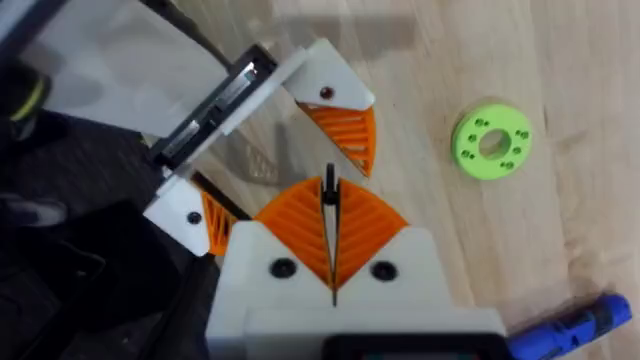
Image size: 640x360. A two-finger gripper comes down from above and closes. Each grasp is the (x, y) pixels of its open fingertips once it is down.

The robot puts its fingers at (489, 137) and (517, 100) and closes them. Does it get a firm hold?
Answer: Yes

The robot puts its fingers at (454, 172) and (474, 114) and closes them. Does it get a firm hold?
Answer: No

